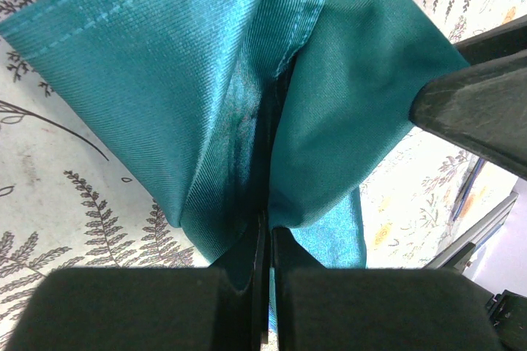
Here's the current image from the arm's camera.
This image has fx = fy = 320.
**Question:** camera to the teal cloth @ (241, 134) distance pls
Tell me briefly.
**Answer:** 11.8 centimetres or so.

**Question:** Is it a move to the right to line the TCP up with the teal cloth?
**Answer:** No.

